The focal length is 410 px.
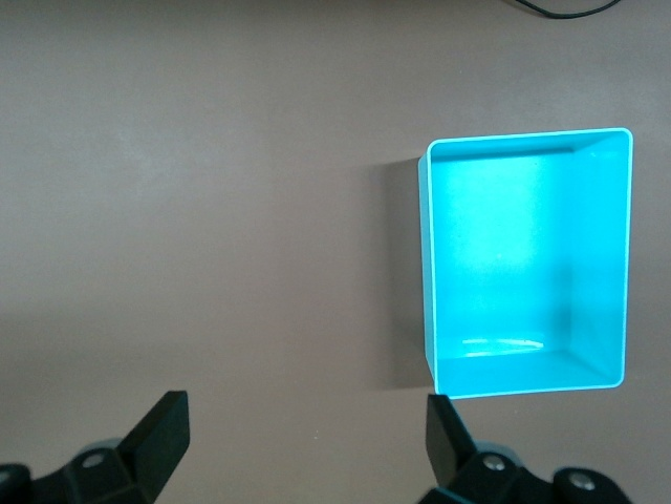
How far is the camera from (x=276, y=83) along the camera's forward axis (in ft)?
1.814

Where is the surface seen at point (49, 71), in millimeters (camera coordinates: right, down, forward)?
(-393, -248, 548)

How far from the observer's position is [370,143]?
1.857 feet

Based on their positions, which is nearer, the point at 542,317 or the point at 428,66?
the point at 428,66

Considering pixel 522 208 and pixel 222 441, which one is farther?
pixel 222 441

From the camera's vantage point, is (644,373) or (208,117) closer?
(208,117)

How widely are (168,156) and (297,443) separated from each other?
1.545 feet

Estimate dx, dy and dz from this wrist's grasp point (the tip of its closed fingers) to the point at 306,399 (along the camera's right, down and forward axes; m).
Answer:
(-0.037, 0.164, 0.458)

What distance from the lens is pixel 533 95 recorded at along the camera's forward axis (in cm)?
55.8

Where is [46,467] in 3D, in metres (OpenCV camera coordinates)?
(-0.460, 0.337, 0.635)

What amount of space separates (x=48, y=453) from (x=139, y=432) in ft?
2.288

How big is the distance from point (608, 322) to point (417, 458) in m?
0.345

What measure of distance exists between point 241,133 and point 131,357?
0.372m

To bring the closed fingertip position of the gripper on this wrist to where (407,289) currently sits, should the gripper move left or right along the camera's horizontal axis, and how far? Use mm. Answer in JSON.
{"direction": "right", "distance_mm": 113}

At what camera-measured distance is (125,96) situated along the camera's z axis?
0.554 m

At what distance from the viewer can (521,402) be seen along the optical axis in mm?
625

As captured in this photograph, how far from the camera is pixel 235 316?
60.1 cm

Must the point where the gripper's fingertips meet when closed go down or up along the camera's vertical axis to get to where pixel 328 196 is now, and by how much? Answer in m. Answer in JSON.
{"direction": "up", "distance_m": 0.140}

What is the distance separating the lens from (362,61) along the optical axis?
550mm

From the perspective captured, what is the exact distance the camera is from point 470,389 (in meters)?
0.525

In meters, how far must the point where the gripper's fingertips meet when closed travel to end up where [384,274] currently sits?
0.438

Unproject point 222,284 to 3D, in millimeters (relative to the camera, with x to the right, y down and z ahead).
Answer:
(-169, 44, 594)

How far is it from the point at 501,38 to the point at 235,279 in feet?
1.640

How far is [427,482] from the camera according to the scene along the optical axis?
0.645 metres

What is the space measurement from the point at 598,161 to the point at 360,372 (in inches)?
17.31
